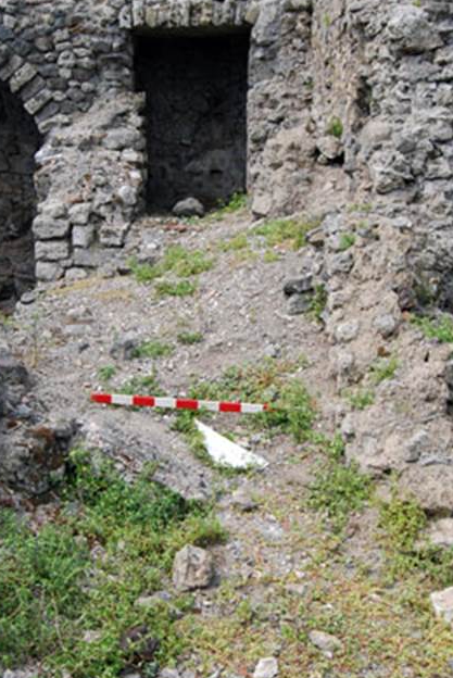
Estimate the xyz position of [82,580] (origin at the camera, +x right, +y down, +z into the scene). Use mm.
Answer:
(-694, 1161, 4841)

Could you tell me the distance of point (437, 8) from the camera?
24.6 ft

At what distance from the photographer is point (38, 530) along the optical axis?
5.21 meters

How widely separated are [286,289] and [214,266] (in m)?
1.21

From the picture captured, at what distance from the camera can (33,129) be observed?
1155cm

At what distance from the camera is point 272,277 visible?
7995 millimetres

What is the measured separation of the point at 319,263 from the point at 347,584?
313 centimetres

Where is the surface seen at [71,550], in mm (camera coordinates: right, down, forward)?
(-771, 1048, 5001)

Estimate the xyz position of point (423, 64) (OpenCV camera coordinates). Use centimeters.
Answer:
(144, -201, 754)

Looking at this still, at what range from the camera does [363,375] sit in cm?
642

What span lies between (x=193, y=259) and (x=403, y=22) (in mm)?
2684

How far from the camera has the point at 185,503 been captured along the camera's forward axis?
5611 mm

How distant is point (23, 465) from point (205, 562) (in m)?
1.25

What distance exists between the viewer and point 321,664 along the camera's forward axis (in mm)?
4417

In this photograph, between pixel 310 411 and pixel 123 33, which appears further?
pixel 123 33

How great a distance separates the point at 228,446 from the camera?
6.22 meters

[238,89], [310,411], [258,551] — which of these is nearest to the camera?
[258,551]

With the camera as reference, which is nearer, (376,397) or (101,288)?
(376,397)

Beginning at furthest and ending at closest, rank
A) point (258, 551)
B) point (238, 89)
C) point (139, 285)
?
point (238, 89) > point (139, 285) > point (258, 551)

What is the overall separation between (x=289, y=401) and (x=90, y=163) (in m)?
4.57

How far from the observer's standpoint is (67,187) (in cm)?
1014

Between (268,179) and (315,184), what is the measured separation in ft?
1.72

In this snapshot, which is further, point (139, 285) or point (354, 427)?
point (139, 285)
